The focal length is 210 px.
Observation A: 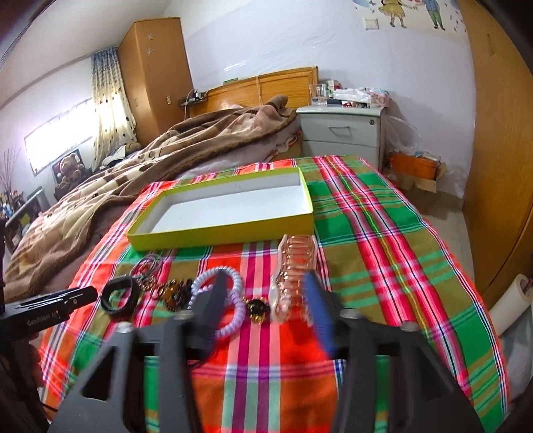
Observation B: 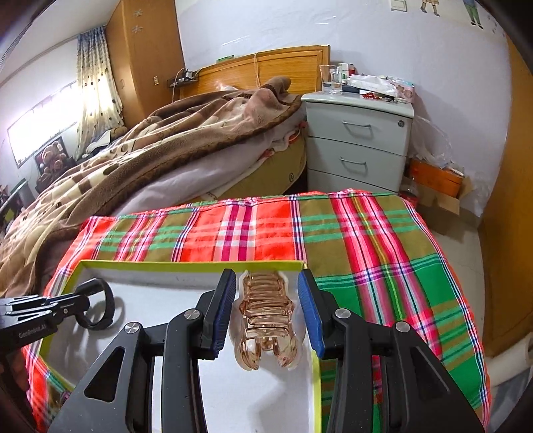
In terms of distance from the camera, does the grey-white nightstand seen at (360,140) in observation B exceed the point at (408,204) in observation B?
Yes.
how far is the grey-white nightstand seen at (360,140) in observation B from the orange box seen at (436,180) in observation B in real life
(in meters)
~0.448 meters
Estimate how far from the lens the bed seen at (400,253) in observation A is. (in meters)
I'd estimate 0.196 meters.
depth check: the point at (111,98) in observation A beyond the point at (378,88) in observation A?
Yes.
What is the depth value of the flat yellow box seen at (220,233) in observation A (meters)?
Somewhere near 0.248 meters.
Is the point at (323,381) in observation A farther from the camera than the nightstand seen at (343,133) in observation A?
No.
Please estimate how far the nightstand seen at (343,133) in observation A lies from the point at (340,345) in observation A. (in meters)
approx 0.928 meters
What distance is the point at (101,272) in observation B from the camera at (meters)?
It's roughly 0.184 meters from the lens.
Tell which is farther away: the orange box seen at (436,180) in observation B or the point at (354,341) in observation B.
The orange box seen at (436,180) in observation B is the more distant one.
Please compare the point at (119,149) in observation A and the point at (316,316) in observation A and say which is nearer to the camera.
The point at (316,316) in observation A is closer to the camera.
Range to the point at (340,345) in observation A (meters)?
It's roughly 0.061 meters from the lens.
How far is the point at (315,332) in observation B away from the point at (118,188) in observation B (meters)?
About 0.525 meters apart.
